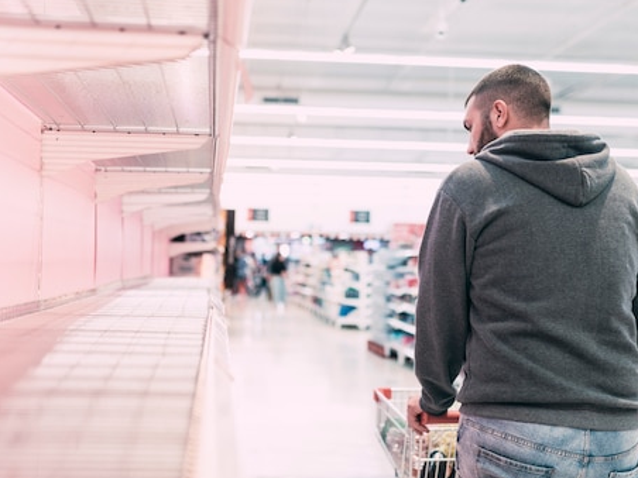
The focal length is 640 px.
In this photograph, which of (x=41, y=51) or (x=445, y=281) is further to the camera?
(x=445, y=281)

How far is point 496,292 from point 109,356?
854 mm

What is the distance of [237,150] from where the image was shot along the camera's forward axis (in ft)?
51.5

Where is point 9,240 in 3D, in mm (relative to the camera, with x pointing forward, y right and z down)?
(1725, -852, 4)

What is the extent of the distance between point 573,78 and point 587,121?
3344 millimetres

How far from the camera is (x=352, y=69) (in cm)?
1252

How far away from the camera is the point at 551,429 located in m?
1.41

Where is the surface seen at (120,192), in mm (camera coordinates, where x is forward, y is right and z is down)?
(3079, -965, -227)

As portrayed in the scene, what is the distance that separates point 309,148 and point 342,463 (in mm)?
13507

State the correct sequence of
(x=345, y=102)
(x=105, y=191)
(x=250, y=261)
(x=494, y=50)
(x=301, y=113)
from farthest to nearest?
(x=250, y=261)
(x=345, y=102)
(x=494, y=50)
(x=301, y=113)
(x=105, y=191)

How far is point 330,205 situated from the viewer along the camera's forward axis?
19637mm

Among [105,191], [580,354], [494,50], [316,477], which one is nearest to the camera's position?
[580,354]

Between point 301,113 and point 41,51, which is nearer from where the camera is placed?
point 41,51

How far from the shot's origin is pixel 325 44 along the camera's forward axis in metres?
11.2

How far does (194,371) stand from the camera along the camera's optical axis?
3.42 ft

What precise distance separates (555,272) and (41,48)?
1121 mm

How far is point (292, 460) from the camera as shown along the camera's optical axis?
4693 mm

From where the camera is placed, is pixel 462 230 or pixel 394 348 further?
pixel 394 348

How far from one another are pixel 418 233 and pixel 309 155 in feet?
23.6

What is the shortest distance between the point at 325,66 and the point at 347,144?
75.2 inches

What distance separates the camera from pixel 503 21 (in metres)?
10.2

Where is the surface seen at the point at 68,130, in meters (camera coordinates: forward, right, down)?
(2.05, -0.81, -0.35)

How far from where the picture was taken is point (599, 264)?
1444 mm
